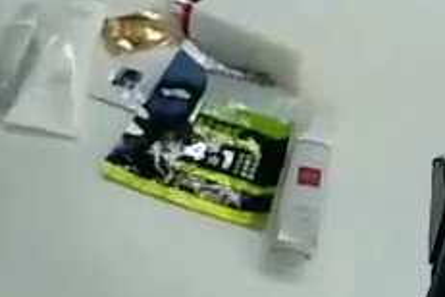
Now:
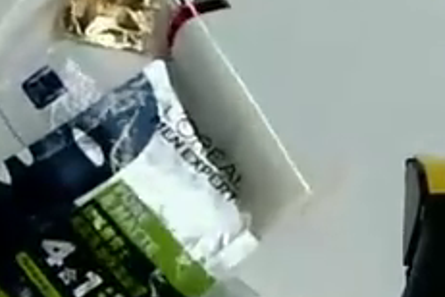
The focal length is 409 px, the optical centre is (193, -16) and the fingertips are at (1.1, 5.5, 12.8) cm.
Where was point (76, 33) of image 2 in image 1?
[124, 48]
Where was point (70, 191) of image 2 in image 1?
[181, 117]
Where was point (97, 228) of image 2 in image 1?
[211, 127]
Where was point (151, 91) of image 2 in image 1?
[190, 56]
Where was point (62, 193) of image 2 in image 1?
[177, 120]
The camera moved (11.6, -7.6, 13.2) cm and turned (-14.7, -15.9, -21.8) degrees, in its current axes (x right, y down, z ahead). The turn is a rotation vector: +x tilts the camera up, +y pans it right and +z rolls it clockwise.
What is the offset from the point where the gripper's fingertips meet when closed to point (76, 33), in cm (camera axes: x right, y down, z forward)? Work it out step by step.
Same point in image 1: (124, 48)
Lens distortion: small
Without the rotation = (124, 48) rotated by (14.7, 15.9, 21.8) degrees = (238, -64)
Shift in x = 238 - 76 = 162 px
Pixels from centre = 238 - 193 = 45 px
Depth = (focal length · move right - pixels from centre · move ahead) / shift = (409 · 11.6 - 45 · 13.2) / 162 = (4744.4 - 594) / 162 = 4150.4 / 162 = 25.6 cm
Right of the camera ≈ -7.6 cm
Down from the camera ≈ 3.2 cm
From the fingertips = (right, down, depth) - fingertips = (-7.6, 3.2, 25.6) - (1.1, 5.5, 12.8) = (-8.7, -2.3, 12.8) cm
Would the fingertips close on that exact spot? no
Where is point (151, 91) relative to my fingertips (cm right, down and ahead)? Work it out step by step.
Same point in image 1: (190, 56)
Lens distortion: small
Without the rotation = (190, 56) rotated by (14.7, 15.9, 21.8) degrees = (296, -32)
Shift in x = 296 - 151 = 145 px
Pixels from centre = 296 - 193 = 103 px
Depth = (focal length · move right - pixels from centre · move ahead) / shift = (409 · 11.6 - 103 · 13.2) / 145 = (4744.4 - 1359.6) / 145 = 3384.8 / 145 = 23.3 cm
Right of the camera ≈ -2.5 cm
Down from the camera ≈ 6.3 cm
From the fingertips = (right, down, depth) - fingertips = (-2.5, 6.3, 23.3) - (1.1, 5.5, 12.8) = (-3.6, 0.8, 10.5) cm
Would the fingertips close on that exact spot? no
